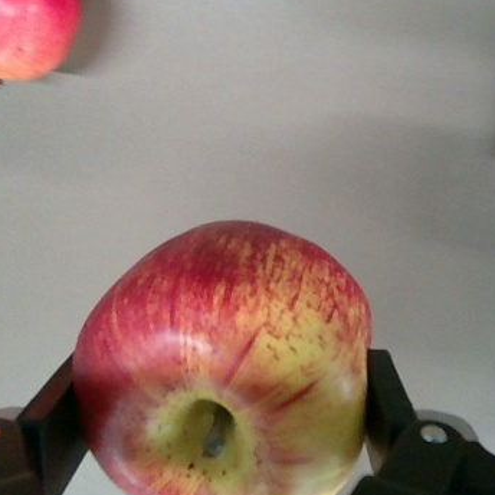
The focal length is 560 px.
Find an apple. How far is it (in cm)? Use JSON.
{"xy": [220, 359], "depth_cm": 11.5}
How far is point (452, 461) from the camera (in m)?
0.102
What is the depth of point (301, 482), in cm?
12.1
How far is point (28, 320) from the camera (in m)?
0.430
